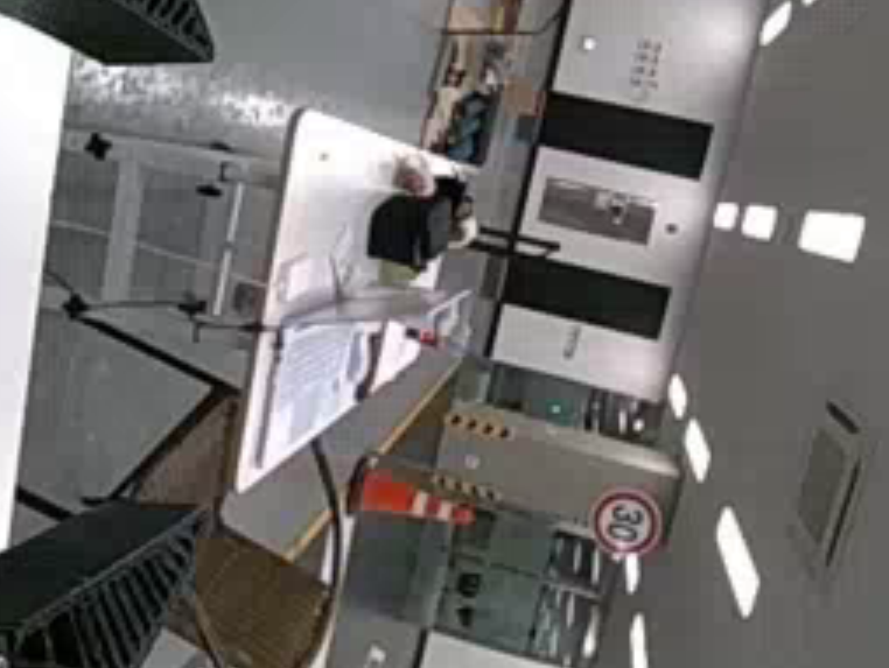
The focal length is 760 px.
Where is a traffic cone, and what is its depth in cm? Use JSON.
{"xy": [390, 498], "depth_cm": 490.2}
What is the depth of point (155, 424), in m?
2.302
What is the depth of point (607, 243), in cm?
891.1
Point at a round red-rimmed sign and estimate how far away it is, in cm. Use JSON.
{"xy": [628, 512], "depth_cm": 509.5}
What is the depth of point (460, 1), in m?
4.671
